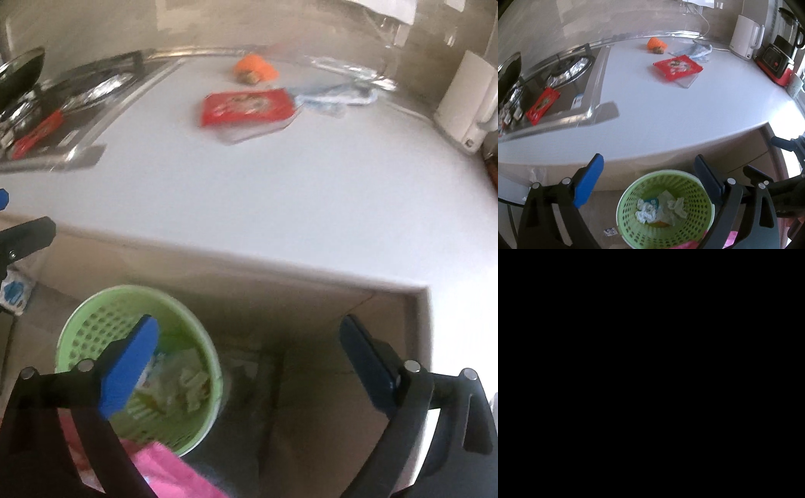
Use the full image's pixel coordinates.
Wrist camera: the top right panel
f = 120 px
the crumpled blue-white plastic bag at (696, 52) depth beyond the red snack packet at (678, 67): 9cm
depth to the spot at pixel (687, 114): 23cm
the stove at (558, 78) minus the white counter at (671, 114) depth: 6cm
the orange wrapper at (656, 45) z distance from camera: 36cm
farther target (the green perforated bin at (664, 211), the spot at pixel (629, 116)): the green perforated bin at (664, 211)
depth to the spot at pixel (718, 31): 50cm
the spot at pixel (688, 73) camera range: 28cm
